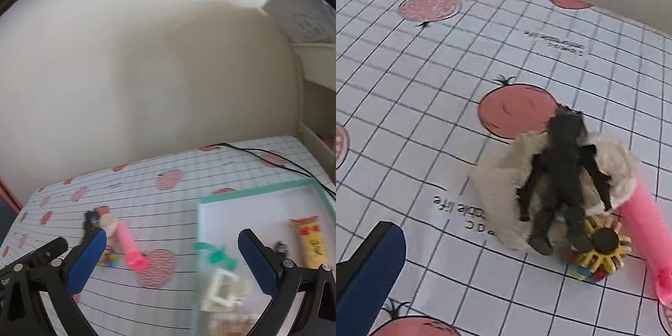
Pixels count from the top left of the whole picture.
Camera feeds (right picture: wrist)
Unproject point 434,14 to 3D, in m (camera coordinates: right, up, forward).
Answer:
(-0.081, 0.165, 0.351)

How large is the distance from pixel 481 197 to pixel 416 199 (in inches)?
1.86

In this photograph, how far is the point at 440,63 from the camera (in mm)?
312

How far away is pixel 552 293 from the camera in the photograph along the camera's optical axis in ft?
0.710

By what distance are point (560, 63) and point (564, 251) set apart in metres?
0.189

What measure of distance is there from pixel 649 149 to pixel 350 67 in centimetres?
28.6

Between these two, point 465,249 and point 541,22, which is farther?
point 541,22

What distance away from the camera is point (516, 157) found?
245 mm

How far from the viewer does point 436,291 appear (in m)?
0.210

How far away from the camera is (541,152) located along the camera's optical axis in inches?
8.57

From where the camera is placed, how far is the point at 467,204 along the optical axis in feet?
0.799

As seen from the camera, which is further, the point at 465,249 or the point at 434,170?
the point at 434,170

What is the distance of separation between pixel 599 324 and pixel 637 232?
0.069 metres

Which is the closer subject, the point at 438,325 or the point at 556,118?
the point at 438,325

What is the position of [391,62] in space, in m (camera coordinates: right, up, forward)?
(-0.109, 0.096, 0.307)

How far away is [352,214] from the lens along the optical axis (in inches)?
9.02

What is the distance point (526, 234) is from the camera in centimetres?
21.5
